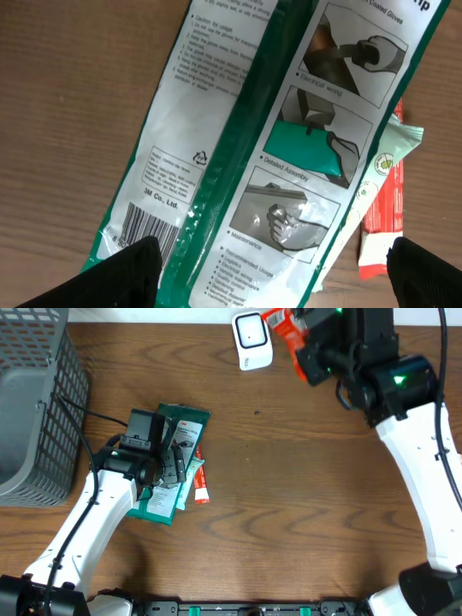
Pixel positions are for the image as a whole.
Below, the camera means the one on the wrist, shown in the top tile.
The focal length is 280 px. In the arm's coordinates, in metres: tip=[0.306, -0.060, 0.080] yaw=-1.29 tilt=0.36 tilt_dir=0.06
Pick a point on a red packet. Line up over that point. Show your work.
Red packet: pixel (382, 231)
Spot straight below the gripper: (262, 205)
Error right in the image ≈ 0.081 m
Error up in the image ≈ -0.026 m
Image right, in the arm's axes = (cos(yaw), sin(yaw)) = (cos(-1.29), sin(-1.29)) = (0.277, -0.961)
Image up, in the arm's axes = (-sin(yaw), cos(yaw)) = (0.961, 0.277)
Move = error right × image right + error up × image up = 0.081 × (0.277, -0.961) + (-0.026) × (0.961, 0.277) = (-0.003, -0.085) m
New position = tip + move = (0.306, -0.060) + (-0.003, -0.085) = (0.303, -0.145) m
Distance to move = √((-0.003)² + (-0.085)²) = 0.085 m
Already lined up (within 0.02 m)? 0.085 ≥ 0.02, so no
